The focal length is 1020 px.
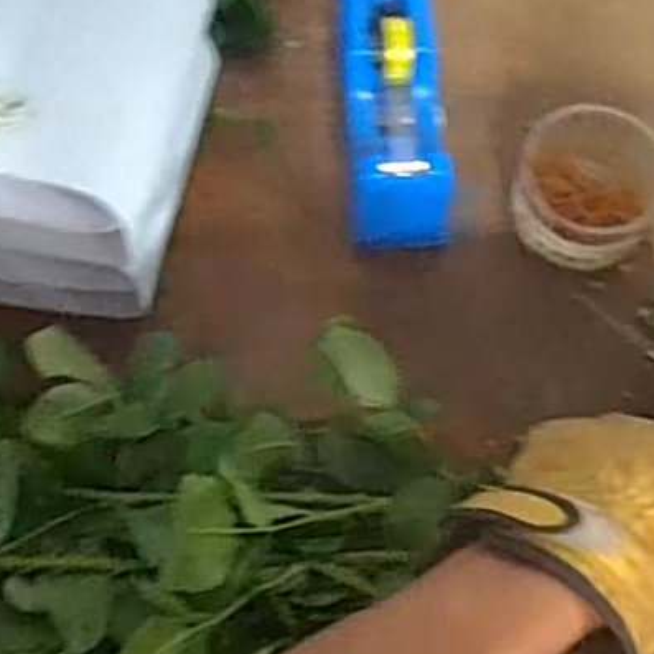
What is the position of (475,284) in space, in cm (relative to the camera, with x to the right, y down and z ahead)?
(10.9, -3.1, 73.8)

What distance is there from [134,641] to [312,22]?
0.52m

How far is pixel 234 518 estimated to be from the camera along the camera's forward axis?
45.7 cm

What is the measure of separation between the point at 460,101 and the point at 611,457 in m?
0.39

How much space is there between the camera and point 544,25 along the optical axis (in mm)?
801

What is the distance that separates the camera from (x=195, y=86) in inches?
27.73

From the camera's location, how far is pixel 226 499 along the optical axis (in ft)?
1.49

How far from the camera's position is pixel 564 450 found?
0.46m

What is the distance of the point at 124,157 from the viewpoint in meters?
0.60

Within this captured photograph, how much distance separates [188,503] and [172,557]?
2.4 centimetres

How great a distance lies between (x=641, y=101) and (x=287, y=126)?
269 mm

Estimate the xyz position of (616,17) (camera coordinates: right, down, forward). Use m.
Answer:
(0.229, -0.244, 0.790)

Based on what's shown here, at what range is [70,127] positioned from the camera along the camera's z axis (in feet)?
1.95

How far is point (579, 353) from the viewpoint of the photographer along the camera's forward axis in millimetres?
712

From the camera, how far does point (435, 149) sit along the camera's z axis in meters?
0.67

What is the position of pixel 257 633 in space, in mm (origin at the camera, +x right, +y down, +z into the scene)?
(-31, 140, 468)

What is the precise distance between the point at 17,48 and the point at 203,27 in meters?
0.14
